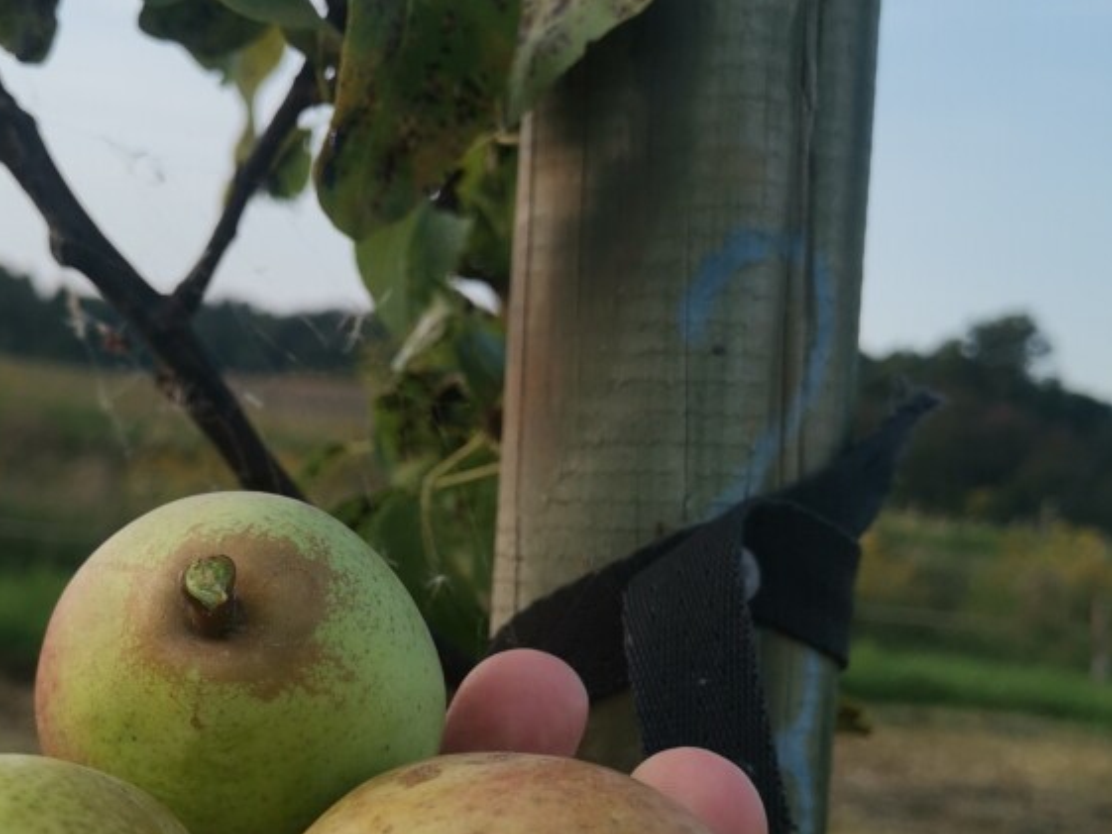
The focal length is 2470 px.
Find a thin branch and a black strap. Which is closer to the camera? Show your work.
Thin branch: at (58, 195), depth ≈ 64.7 cm
Black strap: at (720, 611), depth ≈ 52.5 cm
Compare the depths: 52.5 < 64.7
Answer: black strap
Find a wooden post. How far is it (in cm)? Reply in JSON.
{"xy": [712, 147], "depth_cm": 56.6}
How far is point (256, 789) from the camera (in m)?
0.48
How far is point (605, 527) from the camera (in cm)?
58.3
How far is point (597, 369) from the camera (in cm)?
58.2
